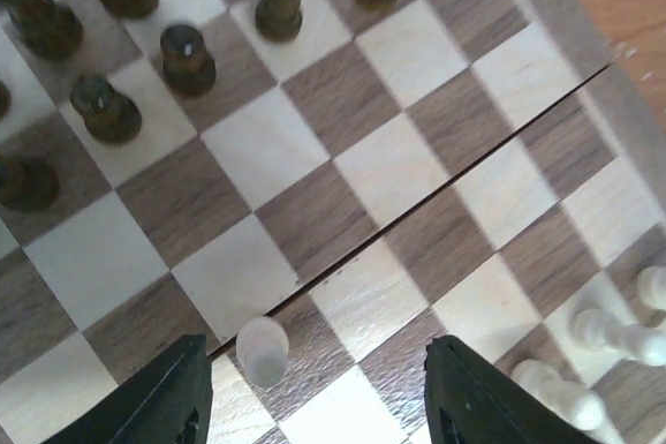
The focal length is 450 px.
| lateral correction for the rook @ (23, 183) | Left. |
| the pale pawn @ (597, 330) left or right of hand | Right. |
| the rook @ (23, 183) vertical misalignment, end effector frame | Up: 26 mm. |
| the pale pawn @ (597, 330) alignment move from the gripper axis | Right: 93 mm, then down: 30 mm. |
